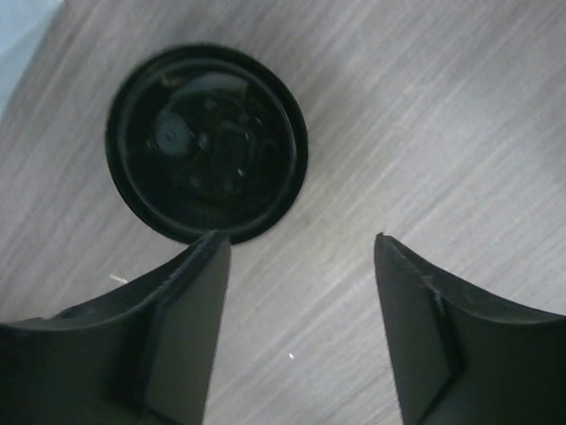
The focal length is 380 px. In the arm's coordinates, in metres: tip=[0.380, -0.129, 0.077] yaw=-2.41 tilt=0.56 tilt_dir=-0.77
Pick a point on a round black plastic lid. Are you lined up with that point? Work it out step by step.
Round black plastic lid: at (207, 134)
Spot straight below the gripper: (307, 192)
Gap right in the picture ≈ -0.048 m
Gap up in the picture ≈ 0.035 m
Picture right, in the arm's axes = (cos(yaw), sin(yaw)) = (cos(-2.41), sin(-2.41)) = (-0.744, -0.668)
Picture up, in the arm's axes = (-sin(yaw), cos(yaw)) = (0.668, -0.744)
Move = gap right * picture right + gap up * picture up = -0.048 * (-0.744, -0.668) + 0.035 * (0.668, -0.744) = (0.059, 0.006) m
Target = tip + move = (0.380, -0.129) + (0.059, 0.006) = (0.439, -0.123) m
Distance to move = sqrt(0.059^2 + 0.006^2) = 0.059 m
Lined up (within 0.02 m)? 0.059 >= 0.02, so no
